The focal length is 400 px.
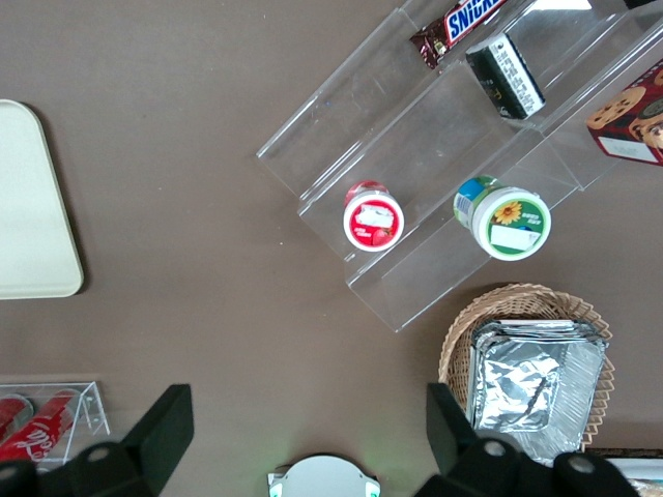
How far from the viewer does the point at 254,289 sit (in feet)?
1.88

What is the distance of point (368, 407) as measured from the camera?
640 mm

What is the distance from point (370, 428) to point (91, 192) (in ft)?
1.79

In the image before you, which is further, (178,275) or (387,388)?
(387,388)

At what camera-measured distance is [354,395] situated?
2.072 ft

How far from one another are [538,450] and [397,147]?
46.7 cm

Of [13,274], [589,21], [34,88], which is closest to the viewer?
[589,21]

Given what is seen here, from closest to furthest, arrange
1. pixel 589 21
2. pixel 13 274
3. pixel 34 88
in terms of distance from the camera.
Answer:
pixel 589 21
pixel 34 88
pixel 13 274

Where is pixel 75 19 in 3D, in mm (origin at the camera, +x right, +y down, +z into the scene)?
(-305, -269, 462)

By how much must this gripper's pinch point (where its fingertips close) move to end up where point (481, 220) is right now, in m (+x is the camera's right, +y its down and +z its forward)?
(0.120, -0.075, 0.147)

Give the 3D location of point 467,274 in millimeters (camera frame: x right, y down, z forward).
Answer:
(133, 26, 404)

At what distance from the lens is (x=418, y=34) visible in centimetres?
43.3

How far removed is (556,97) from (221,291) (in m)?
0.51

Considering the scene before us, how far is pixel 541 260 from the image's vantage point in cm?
55.5

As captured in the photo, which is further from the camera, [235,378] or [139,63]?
[235,378]

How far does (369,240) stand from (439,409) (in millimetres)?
259

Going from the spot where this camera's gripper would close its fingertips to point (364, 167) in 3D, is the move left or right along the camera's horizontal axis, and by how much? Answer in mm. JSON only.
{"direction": "right", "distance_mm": 46}

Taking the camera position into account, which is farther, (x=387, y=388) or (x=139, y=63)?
(x=387, y=388)

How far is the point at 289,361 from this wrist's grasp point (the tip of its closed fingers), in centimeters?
47.8

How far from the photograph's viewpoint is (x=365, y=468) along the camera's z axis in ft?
2.23

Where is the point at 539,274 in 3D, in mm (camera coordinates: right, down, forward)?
(287, 37, 562)

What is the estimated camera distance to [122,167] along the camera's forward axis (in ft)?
1.70

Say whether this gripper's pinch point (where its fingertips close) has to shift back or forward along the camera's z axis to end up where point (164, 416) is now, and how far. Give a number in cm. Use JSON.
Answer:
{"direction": "back", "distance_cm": 3.9}

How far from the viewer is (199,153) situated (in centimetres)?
51.1

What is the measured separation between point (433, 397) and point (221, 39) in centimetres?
48.1

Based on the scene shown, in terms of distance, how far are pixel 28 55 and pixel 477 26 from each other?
1.714 feet

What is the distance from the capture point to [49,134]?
50.4cm
